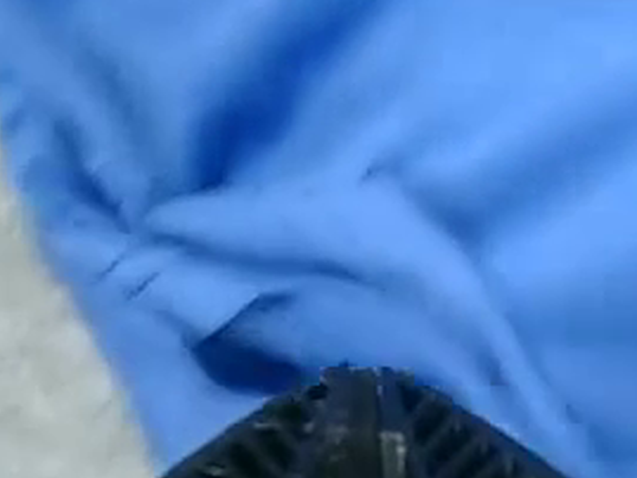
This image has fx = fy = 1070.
<question>Can you tell if point (597, 57) is closer to the camera than point (13, 228)?</question>
<answer>yes</answer>
<question>Find the depth of the blue shirt at (593, 131). (in millimeters) Roughly is fine. Just the number.</question>
<answer>173</answer>
<question>Depth to point (444, 280), please. (in millimeters) Roughly is fine. Just the number.</question>
<answer>189</answer>
<question>Estimate depth: point (607, 57). (in millimeters) Roughly is fine. Just the number.</question>
<answer>168</answer>
<question>Are the camera and point (330, 3) separated by more than 100 millimetres?</question>
<answer>yes</answer>
<question>what is distance of point (462, 29) to the camera
(in millimeters) Roughly is fine. Just the number.</question>
<answer>171</answer>
